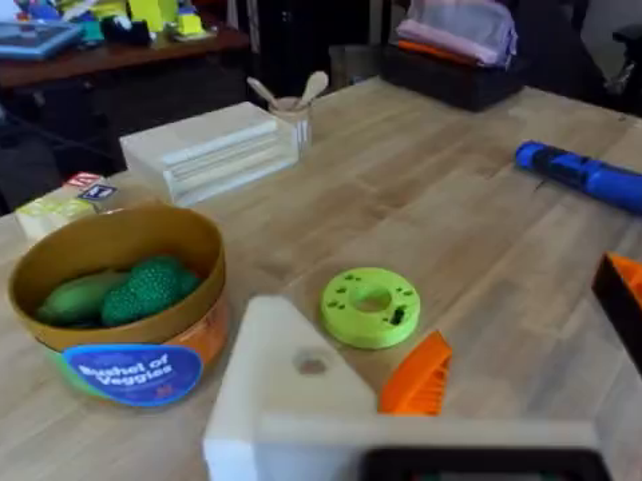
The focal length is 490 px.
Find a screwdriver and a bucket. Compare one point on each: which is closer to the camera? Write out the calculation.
Screwdriver: pixel (590, 177), depth ≈ 61.3 cm
Bucket: pixel (121, 317), depth ≈ 30.3 cm
Depths: 30.3 < 61.3
Closer: bucket
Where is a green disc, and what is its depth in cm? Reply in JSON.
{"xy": [371, 306], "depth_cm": 44.1}
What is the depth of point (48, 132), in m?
1.27
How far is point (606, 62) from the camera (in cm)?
205.4
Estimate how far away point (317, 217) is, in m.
0.56
